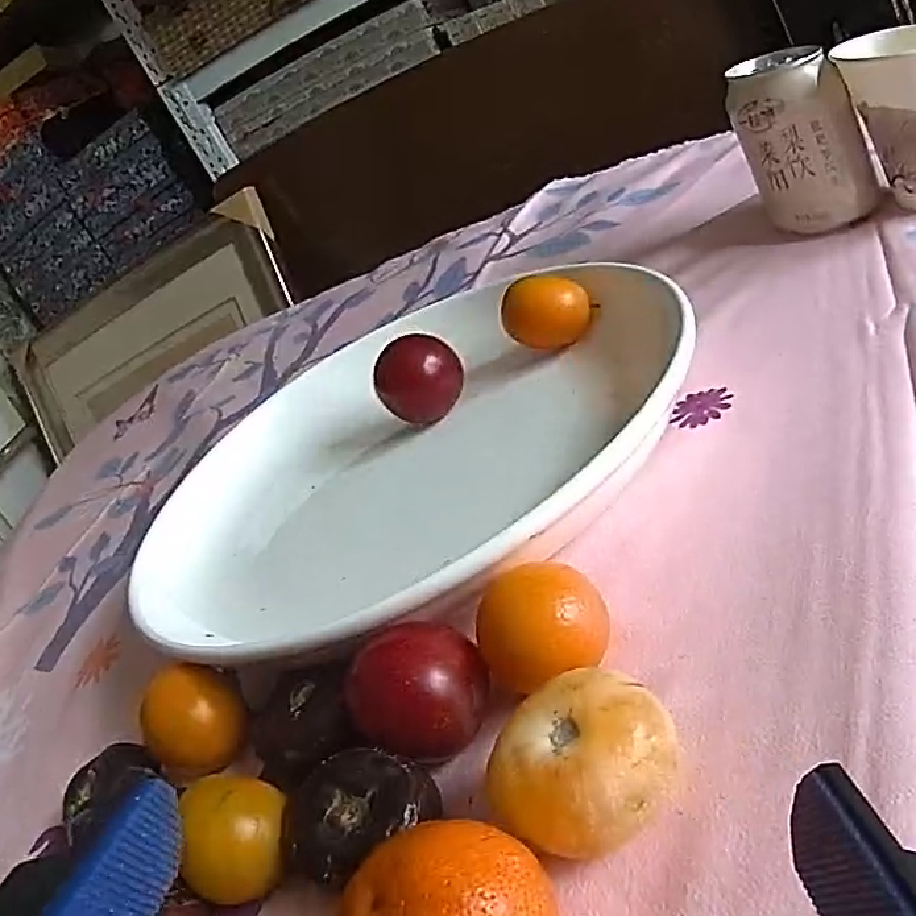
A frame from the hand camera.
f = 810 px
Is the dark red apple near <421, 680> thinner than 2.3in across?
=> yes
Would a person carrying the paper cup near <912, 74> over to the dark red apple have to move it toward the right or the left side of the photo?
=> left
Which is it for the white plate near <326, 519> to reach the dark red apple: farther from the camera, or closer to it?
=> closer
